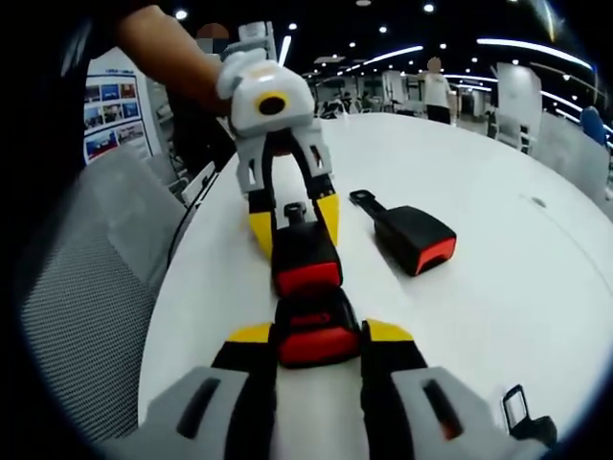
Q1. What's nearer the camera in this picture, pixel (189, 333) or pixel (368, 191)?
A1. pixel (189, 333)

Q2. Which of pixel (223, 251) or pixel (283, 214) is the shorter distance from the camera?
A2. pixel (223, 251)

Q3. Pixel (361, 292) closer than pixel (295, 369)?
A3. No.

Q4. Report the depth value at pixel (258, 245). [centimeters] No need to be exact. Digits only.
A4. 21

